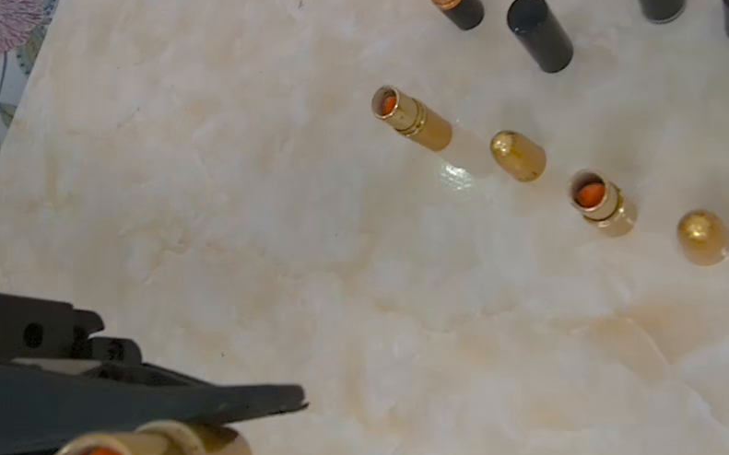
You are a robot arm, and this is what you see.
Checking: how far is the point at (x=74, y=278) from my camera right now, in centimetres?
50.7 centimetres
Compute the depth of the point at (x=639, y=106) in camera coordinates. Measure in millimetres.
292 millimetres
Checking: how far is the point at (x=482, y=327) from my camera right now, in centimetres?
31.7 centimetres
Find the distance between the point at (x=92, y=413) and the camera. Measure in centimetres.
13.4 centimetres
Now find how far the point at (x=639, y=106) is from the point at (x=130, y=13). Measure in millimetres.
424 millimetres
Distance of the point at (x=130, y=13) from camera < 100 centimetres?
yes
